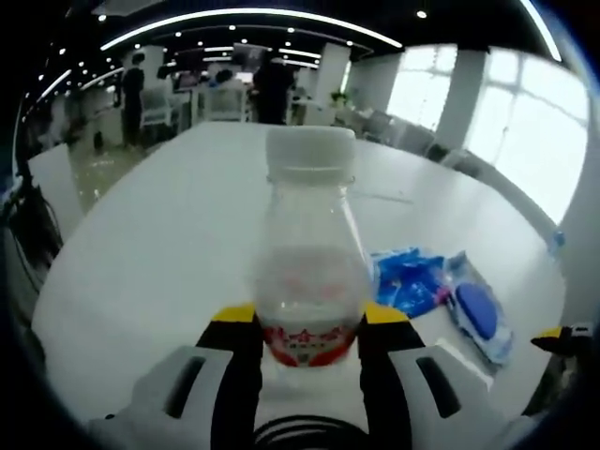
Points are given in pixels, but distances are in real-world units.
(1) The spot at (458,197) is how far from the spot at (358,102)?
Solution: 5.24 m
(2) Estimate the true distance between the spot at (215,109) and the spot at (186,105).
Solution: 1.13 m
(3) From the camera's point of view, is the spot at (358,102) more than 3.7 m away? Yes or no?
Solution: Yes
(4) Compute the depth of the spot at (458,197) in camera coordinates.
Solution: 0.62 m
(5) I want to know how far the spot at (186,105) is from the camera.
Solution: 2.42 m
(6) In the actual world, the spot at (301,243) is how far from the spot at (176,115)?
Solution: 3.14 m
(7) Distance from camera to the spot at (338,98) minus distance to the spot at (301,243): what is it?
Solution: 2.68 m
